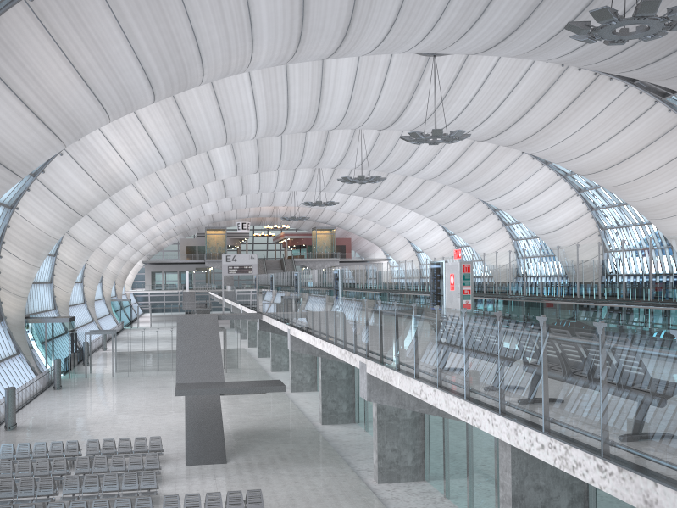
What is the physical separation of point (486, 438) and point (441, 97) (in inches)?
1078

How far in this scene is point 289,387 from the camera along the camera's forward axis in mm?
45062

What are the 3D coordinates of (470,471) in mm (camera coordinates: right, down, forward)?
(3566, 5856, 20213)

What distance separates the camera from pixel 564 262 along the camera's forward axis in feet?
62.5

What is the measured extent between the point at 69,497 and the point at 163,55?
15.7 m

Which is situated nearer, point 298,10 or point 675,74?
point 298,10

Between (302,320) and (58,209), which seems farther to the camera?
(58,209)

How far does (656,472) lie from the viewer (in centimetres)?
518

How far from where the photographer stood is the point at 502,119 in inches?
1965

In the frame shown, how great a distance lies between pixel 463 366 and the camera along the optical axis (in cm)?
874

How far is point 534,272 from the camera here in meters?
20.7

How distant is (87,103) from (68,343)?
86.4 feet

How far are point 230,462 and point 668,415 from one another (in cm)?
2292

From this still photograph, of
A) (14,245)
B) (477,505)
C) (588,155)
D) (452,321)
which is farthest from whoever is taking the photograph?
(588,155)

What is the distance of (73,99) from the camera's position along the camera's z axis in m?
27.2

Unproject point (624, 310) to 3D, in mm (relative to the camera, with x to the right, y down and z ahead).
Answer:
(5223, 1042, 13830)

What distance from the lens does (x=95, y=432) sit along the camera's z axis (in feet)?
105

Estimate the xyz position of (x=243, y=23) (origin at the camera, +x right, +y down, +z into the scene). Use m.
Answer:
(-3.50, -8.48, 27.82)

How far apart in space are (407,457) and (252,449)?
7087 millimetres

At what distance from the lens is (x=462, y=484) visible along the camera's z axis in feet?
68.5

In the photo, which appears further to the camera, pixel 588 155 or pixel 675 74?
pixel 588 155

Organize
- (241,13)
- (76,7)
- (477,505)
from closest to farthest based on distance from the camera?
(477,505), (76,7), (241,13)

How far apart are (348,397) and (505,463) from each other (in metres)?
19.8
